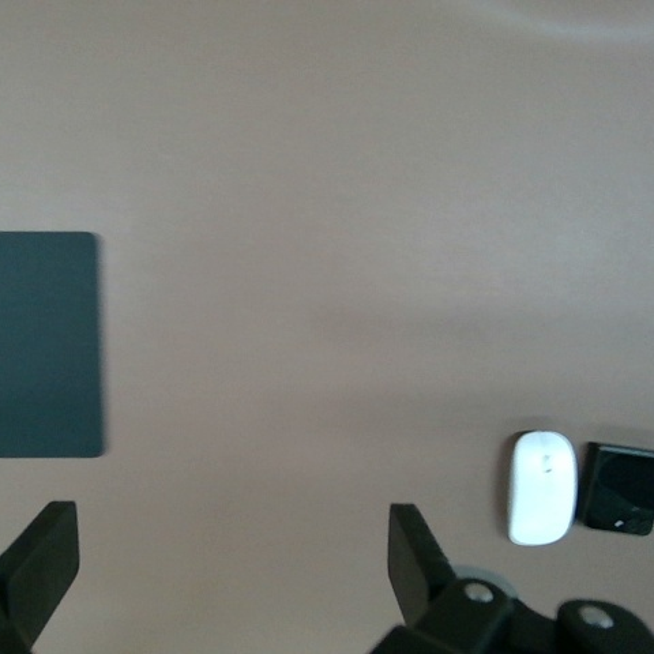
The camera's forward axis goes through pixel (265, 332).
<question>Using the camera axes x right, y down, z forward, what are the x, y, z coordinates of the white mouse in mm?</question>
<answer>(258, 118, 487)</answer>
